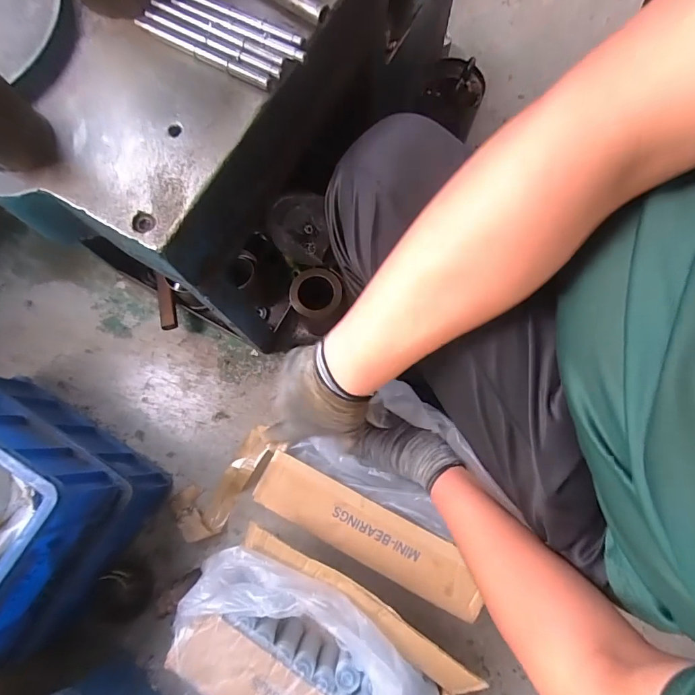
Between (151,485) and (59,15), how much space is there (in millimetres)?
651

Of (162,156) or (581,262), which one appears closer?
(581,262)

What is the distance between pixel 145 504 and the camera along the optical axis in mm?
710

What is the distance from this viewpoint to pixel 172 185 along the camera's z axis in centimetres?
39.5

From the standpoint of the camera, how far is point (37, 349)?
83.3 cm

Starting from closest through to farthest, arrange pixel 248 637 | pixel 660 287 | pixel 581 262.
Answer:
1. pixel 660 287
2. pixel 581 262
3. pixel 248 637

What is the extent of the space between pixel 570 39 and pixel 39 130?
3.784 ft

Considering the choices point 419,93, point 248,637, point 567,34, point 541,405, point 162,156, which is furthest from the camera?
point 567,34

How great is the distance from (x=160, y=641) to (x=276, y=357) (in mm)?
535

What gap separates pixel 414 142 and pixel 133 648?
87.7 cm

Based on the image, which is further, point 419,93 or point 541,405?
point 419,93

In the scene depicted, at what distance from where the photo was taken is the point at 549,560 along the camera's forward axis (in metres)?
0.383

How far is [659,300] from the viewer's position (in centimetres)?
26.6

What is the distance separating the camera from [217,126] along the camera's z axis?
41.4cm

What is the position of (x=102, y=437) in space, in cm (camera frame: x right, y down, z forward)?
(-45.6, 16.8, 76.5)

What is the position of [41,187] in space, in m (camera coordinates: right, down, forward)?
(-0.297, -0.155, 0.399)

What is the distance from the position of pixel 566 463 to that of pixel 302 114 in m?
0.464

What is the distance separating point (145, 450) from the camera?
30.38 inches

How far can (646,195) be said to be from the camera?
10.55 inches

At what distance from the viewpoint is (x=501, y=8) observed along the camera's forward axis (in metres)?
0.992

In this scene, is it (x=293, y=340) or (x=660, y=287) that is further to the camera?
(x=293, y=340)

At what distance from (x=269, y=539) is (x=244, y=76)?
0.557m

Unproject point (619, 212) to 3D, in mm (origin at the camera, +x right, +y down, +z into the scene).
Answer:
(185, -92, 278)
